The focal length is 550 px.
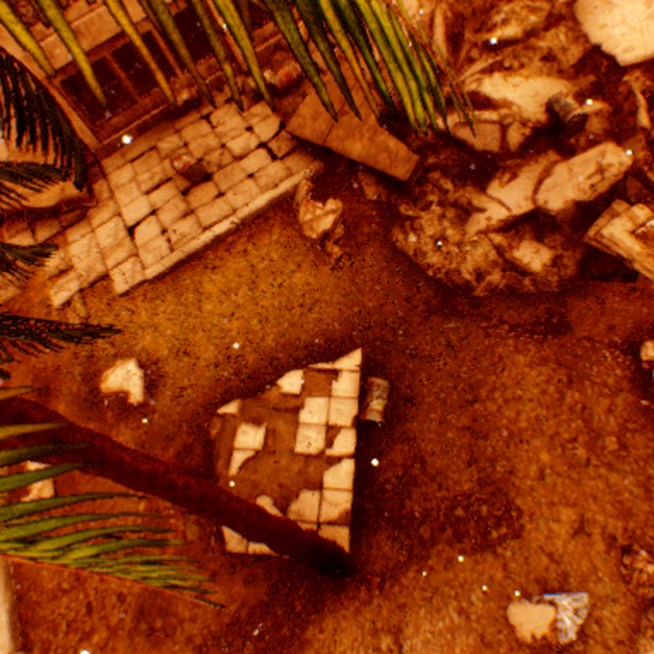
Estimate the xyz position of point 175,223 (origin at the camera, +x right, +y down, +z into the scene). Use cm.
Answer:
(-380, -264, 1353)

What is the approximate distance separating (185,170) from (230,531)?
28.0 ft

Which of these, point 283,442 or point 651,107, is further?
point 651,107

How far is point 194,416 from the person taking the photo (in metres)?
11.6

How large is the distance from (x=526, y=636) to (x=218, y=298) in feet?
27.1

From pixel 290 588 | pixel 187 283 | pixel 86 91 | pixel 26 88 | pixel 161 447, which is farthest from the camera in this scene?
pixel 86 91

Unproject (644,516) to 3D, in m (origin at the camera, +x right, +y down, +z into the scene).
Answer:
(4.75, 2.78, 8.53)

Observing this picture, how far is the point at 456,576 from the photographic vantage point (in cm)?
886

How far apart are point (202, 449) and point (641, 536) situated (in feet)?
24.5

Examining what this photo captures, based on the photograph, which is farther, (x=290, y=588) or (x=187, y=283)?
(x=187, y=283)

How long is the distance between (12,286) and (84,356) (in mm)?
3666

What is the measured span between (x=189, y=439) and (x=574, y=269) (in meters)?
8.34

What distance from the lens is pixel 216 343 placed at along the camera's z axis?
1180 cm

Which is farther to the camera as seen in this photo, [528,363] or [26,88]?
[528,363]

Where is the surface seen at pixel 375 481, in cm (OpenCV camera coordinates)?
(87, 271, 1010)

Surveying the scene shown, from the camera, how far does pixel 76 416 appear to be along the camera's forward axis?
1287cm

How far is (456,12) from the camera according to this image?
42.2ft

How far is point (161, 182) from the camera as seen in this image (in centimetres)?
1445

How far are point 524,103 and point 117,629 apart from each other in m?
13.0

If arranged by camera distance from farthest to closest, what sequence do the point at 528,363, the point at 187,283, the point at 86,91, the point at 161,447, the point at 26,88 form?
the point at 86,91 > the point at 187,283 > the point at 161,447 > the point at 528,363 > the point at 26,88

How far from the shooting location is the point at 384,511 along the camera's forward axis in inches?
385

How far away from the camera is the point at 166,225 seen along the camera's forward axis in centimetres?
1354

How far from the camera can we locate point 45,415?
480 cm
